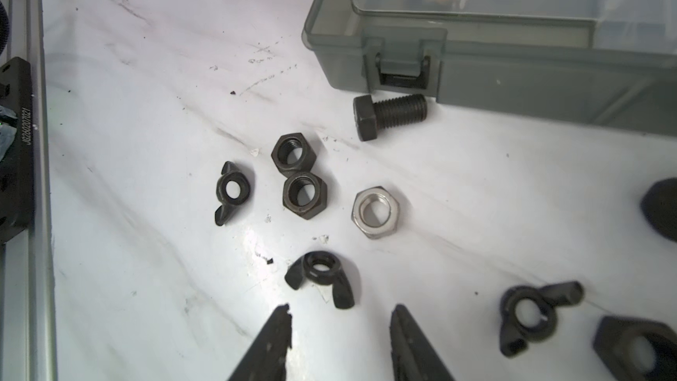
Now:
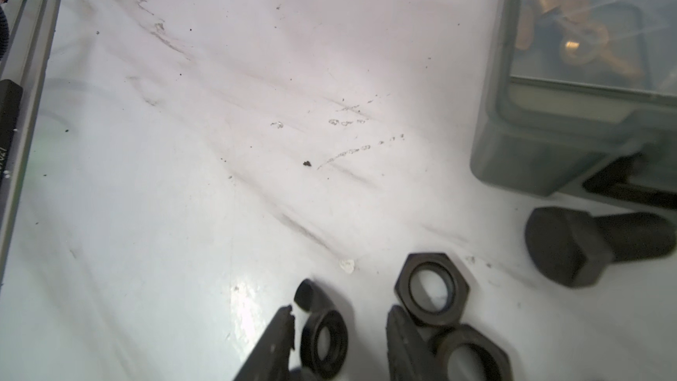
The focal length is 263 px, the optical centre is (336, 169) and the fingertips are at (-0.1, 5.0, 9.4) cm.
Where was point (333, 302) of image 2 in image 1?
[241, 170]
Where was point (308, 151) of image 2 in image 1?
[234, 84]
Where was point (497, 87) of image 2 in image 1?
[307, 21]
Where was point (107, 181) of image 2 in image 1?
[103, 123]
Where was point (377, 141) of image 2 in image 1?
[279, 71]
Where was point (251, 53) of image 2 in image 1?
[195, 13]
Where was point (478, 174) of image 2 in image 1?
[330, 84]
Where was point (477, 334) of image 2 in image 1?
[310, 173]
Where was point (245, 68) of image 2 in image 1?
[191, 26]
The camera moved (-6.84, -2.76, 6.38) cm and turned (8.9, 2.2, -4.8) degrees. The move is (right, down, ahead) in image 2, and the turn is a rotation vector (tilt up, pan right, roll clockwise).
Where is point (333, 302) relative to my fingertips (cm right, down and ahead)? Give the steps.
In image 1: (241, 170)
Lens distortion: small
Corrected for the turn = (241, 170) rotated by (-8.9, -2.2, 4.8) degrees = (227, 203)
Parallax in x = 227 - 333 = -106 px
Pixels from centre = 227 - 336 = -109 px
Depth = (focal length × move right - pixels from centre × move ahead) / parallax = (263 × (-6.84) - (-109) × 6.38) / (-106) = (-1798.92 - (-695.42)) / (-106) = -1103.5 / (-106) = 10.4 cm
Right of the camera ≈ -0.1 cm
Down from the camera ≈ 4.9 cm
From the fingertips = (right, down, depth) - fingertips = (-0.1, 4.9, 10.4) - (-0.1, 5.0, 9.4) = (0.0, -0.1, 1.0) cm
If I closed now, would that point be between the fingertips? maybe
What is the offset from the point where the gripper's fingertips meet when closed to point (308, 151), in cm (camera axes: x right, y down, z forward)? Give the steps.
In image 1: (234, 84)
Lens distortion: small
Corrected for the turn = (234, 84) rotated by (-8.9, -2.2, 4.8) degrees = (232, 118)
Parallax in x = 232 - 308 = -76 px
Pixels from centre = 232 - 336 = -104 px
Depth = (focal length × move right - pixels from centre × move ahead) / parallax = (263 × (-6.84) - (-104) × 6.38) / (-76) = (-1798.92 - (-663.52)) / (-76) = -1135.4 / (-76) = 14.9 cm
Right of the camera = (x - centre x) × depth / focal length = (308 - 336) × 14.9 / 263 = -1.6 cm
Down from the camera = (y - centre y) × depth / focal length = (151 - 169) × 14.9 / 263 = -1.0 cm
From the fingertips = (right, down, depth) - fingertips = (-1.6, -1.0, 14.9) - (-0.1, 5.0, 9.4) = (-1.5, -6.0, 5.5) cm
If I closed now, would that point be between the fingertips? no
